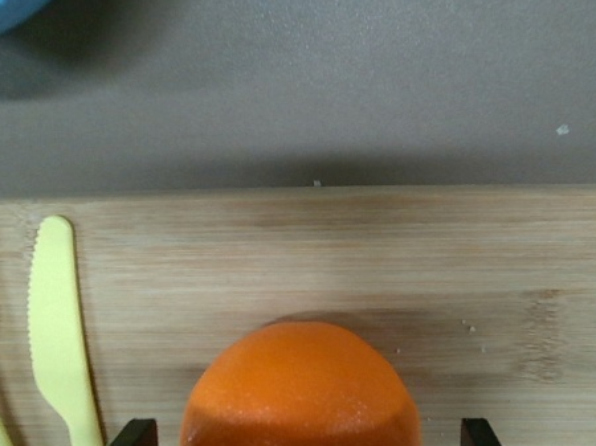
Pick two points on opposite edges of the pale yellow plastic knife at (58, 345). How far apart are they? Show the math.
Actual span: about 2.2 cm
Endpoints: (29, 350), (86, 342)
Span in pixels = sqrt((86 - 29)^2 + (350 - 342)^2) = 58 px
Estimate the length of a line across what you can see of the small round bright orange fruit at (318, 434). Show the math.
Actual span: about 7.3 cm
Endpoints: (180, 434), (420, 434)
Span in pixels = 420 - 180 = 240 px
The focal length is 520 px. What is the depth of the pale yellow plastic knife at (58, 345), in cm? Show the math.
Depth = focal length * actual span / span in pixels = 520 * 2.2 / 58 = 19.7 cm
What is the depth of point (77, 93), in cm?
18.0
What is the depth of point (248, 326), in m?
0.19
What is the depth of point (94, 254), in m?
0.18
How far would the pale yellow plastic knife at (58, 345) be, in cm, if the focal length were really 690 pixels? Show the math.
Depth = focal length * actual span / span in pixels = 690 * 2.2 / 58 = 26.2 cm
